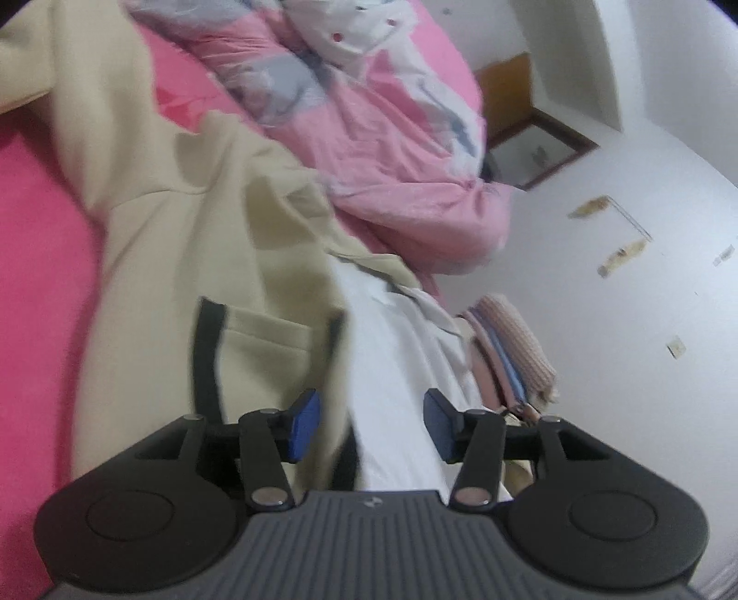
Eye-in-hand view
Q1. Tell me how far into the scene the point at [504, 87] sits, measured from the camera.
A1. 206.2 cm

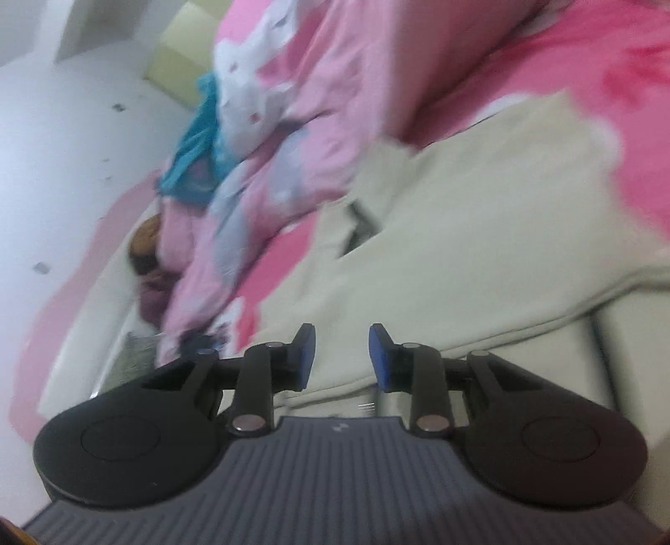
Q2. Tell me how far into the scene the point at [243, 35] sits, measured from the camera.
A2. 51.0 cm

